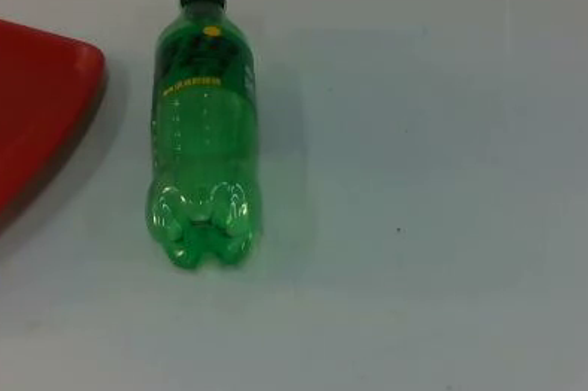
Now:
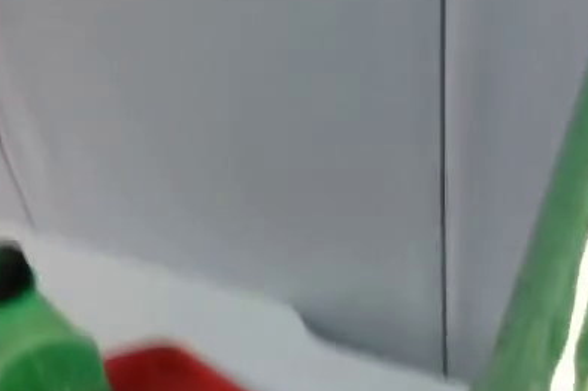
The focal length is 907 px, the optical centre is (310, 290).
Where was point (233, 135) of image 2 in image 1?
out of view
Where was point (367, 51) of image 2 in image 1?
out of view
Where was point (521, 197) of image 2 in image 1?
out of view
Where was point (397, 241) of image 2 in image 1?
out of view
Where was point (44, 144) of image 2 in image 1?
out of view
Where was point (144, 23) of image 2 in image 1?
out of view
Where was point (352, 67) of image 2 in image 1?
out of view
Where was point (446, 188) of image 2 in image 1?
out of view
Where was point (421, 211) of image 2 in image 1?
out of view
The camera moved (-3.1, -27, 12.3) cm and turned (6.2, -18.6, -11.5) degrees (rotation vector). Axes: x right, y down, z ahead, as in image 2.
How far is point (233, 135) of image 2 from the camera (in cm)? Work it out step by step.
Same point in image 1: out of view, so can't triangulate
Estimated depth ≈ 64.1 cm
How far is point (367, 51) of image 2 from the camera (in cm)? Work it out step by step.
Same point in image 1: out of view, so can't triangulate
Estimated depth ≈ 54.1 cm
